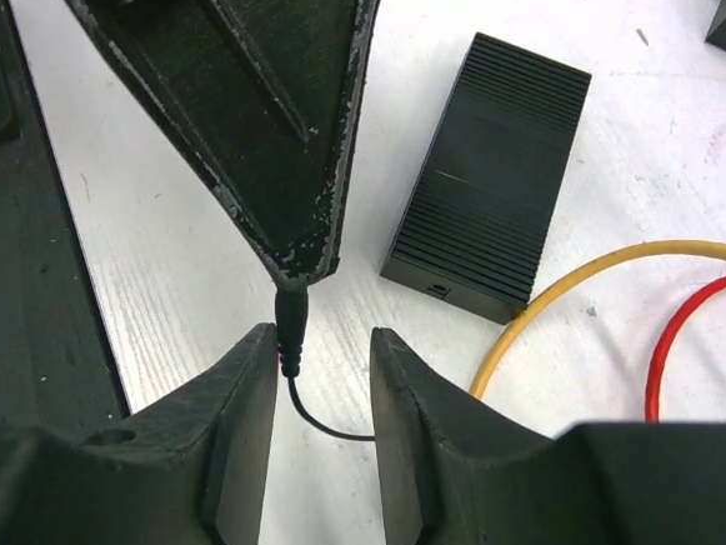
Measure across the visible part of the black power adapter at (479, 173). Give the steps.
Physical size: about 6.5 cm
Edge pixels: (428, 154), (555, 202)
Size in the image = sqrt((555 - 428)^2 + (202 - 154)^2) = 136 px
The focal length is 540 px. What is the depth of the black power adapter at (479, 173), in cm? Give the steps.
Distance = focal length * physical size / size in the image = 540 * 6.5 / 136 = 25.8 cm
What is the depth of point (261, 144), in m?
0.12
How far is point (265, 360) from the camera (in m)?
0.12
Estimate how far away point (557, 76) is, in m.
0.28
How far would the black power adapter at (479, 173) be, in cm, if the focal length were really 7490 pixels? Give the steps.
Distance = focal length * physical size / size in the image = 7490 * 6.5 / 136 = 358.0 cm
